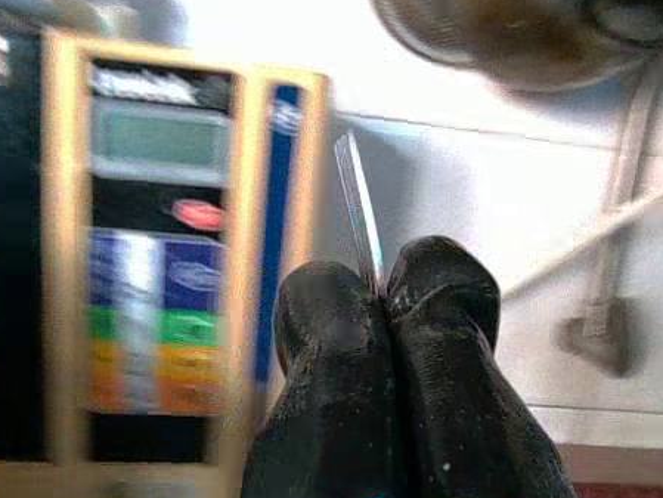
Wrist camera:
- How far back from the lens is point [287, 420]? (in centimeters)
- 6.3 cm.
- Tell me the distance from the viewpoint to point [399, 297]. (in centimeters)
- 9.2 cm.
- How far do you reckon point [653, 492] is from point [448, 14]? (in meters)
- 0.414 m.
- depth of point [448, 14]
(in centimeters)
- 41.7 cm.
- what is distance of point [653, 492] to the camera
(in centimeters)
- 48.1 cm.
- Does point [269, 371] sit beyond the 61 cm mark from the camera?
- No.
